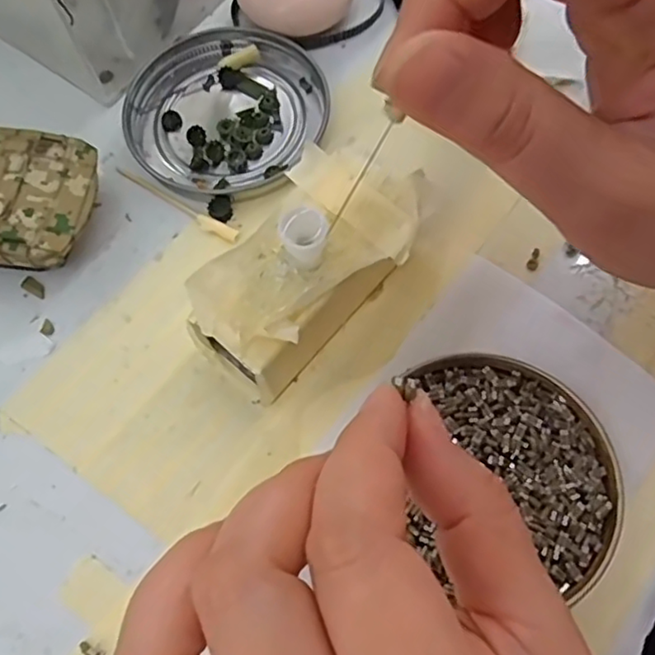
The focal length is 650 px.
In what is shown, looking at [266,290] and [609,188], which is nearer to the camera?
[609,188]

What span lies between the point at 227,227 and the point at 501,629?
16.3cm

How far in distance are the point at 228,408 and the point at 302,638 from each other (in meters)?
0.115

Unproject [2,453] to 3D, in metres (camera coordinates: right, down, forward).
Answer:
(-0.108, 0.042, 0.214)

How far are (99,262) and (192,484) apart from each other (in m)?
0.092

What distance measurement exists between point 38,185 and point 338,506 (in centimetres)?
17.3

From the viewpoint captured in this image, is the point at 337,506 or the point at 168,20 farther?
the point at 168,20

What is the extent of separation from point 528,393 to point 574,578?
56mm

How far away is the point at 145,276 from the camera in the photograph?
0.238 m

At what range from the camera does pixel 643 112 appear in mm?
136

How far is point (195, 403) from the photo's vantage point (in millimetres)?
219

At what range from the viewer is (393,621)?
0.106 m

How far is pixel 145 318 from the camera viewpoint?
0.759ft

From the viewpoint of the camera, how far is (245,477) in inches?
8.22

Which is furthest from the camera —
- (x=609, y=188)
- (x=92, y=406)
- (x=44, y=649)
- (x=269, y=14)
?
(x=269, y=14)

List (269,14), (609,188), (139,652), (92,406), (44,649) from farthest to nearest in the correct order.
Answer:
(269,14), (92,406), (44,649), (609,188), (139,652)

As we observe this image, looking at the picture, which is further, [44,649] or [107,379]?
[107,379]

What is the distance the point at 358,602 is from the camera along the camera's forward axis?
107 millimetres

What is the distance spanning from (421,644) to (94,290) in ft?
0.582

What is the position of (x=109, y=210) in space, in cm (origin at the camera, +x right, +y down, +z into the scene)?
(-8.4, -4.5, 24.9)

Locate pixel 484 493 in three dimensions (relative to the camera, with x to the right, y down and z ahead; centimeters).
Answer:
(3.4, 3.6, 13.9)

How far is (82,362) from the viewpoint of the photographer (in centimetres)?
22.6

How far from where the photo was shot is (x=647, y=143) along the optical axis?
0.444ft
